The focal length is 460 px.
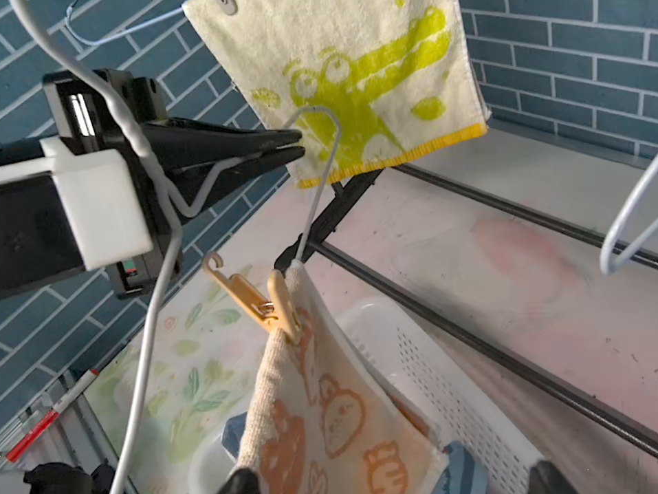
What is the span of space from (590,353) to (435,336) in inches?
7.02

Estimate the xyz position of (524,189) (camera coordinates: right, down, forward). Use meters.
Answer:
(0.292, -0.080, 0.654)

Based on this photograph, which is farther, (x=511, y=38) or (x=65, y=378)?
(x=65, y=378)

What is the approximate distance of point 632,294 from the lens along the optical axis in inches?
20.00

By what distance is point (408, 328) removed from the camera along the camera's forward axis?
19.09 inches

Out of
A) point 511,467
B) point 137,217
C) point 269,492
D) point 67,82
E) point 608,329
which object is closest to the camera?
point 269,492

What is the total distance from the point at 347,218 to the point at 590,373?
1.365 ft

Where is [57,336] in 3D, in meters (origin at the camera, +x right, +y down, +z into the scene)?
(-0.415, 0.126, 0.783)

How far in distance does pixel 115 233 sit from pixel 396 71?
0.363 metres

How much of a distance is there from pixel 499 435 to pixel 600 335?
0.198 metres

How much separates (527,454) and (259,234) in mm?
559

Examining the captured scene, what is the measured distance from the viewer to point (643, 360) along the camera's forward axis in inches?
18.28

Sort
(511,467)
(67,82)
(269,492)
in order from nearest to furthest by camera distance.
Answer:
(269,492)
(67,82)
(511,467)

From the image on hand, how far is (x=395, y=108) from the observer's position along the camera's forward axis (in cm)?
50.3

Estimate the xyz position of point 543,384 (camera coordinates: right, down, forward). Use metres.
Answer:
(0.235, 0.138, 0.489)

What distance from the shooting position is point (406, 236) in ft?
2.279

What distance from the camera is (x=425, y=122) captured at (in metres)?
0.516

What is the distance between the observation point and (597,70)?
58.0 cm

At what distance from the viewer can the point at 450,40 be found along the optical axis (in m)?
0.455

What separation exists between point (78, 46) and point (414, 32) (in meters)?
0.468

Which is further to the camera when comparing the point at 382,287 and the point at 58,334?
the point at 58,334

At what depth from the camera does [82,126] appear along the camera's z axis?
0.760ft
